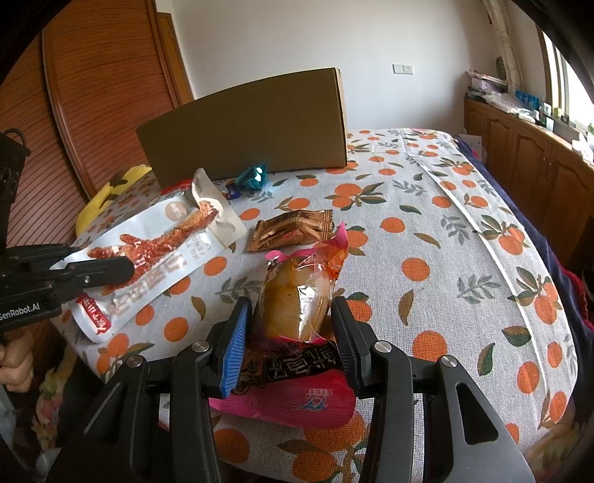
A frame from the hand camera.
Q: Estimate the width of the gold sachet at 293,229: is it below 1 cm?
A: no
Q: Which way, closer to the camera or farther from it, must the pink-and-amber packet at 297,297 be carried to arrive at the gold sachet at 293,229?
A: farther
